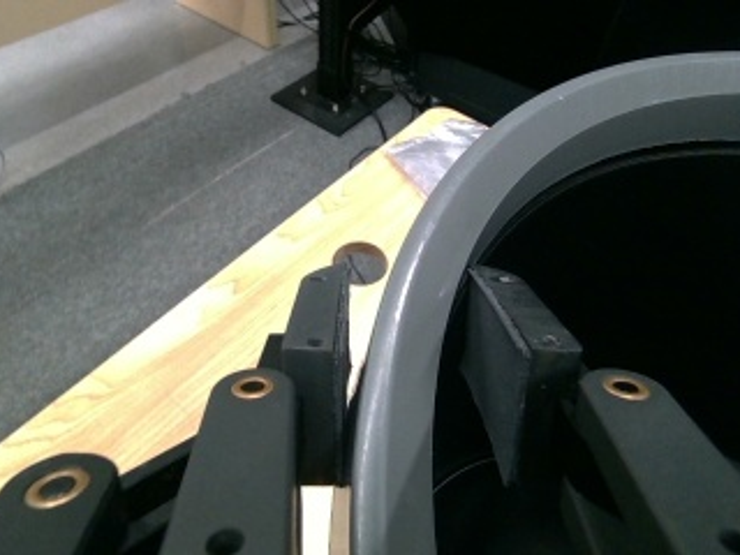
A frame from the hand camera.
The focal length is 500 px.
Question: What's the depth of point <169, 38> in this frame? Tell me briefly.
Answer: Somewhere near 1.89 m.

Question: How much distance lies between point <169, 38> and point <49, 151>, point to point? Tell me briefly.
Answer: About 0.70 m, straight-line.

Question: what is distance between point <262, 24> and point <17, 419>
Tell me briefly.
Answer: My estimate is 1.53 m.

Question: Give the depth of point <262, 24> relative to the camera. Tell me briefly.
Answer: Looks like 1.85 m.

Question: What is the distance between the camera and point <49, 151>? Tell me briefly.
Answer: It's 1.48 m away.

Question: what is distance between point <211, 105> and point <405, 98>
Tell me briefly.
Answer: 0.65 m

Question: Between point <17, 419> and point <211, 105>, what's closest to the camera? Tell me briefly.
Answer: Point <17, 419>, I think.

Question: Need depth of point <352, 42> from the camera. Tell me briefly.
Answer: The camera is 1.54 m from point <352, 42>.

